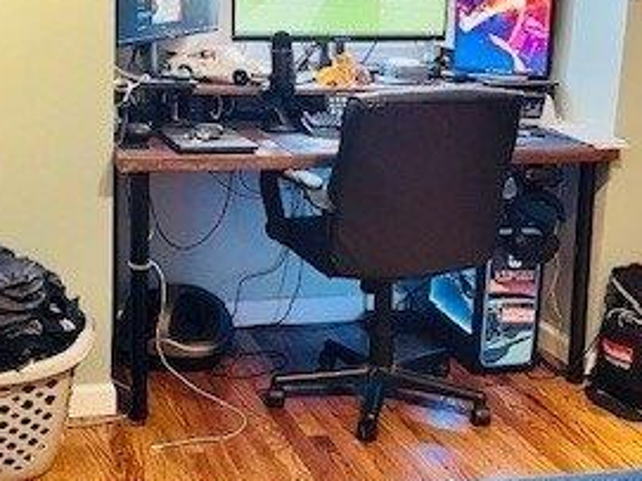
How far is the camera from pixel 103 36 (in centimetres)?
298

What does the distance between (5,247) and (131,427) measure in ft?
1.98

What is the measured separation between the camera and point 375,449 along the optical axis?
10.2 ft

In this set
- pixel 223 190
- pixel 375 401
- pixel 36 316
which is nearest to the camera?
pixel 36 316

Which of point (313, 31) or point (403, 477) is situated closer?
point (403, 477)

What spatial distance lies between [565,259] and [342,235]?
1103mm

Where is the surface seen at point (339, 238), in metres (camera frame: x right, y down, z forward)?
(0.05, -0.01, 2.96)

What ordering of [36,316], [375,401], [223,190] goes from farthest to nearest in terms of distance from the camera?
1. [223,190]
2. [375,401]
3. [36,316]

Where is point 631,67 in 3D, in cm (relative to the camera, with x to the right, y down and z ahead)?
(94, -52, 347)

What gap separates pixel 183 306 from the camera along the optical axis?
144 inches

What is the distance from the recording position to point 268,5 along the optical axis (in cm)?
348

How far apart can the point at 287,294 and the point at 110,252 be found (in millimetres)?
1057

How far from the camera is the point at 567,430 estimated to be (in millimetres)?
3300

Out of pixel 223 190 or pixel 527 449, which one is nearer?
pixel 527 449

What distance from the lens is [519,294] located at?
3596 mm

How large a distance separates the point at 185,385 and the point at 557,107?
4.99 feet

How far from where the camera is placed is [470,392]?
3.29m

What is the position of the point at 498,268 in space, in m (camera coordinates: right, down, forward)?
(0.54, 0.09, 3.52)

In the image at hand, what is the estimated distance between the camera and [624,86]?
11.4ft

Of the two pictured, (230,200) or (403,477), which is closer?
(403,477)

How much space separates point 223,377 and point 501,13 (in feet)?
4.81

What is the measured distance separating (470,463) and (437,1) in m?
1.50

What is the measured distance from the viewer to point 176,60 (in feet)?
11.1
